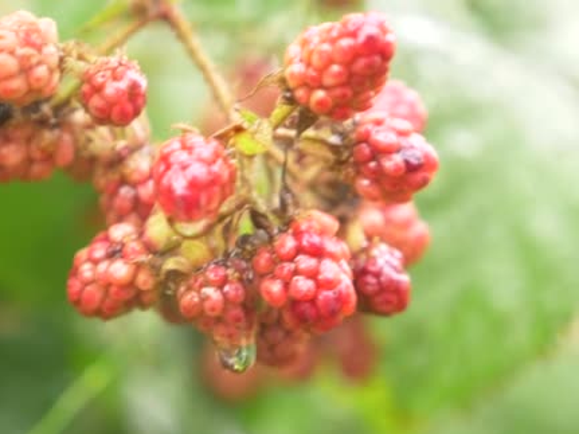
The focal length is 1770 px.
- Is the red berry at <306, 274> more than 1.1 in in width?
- no
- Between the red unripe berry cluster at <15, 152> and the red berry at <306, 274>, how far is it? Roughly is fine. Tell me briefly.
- 2 in or so.
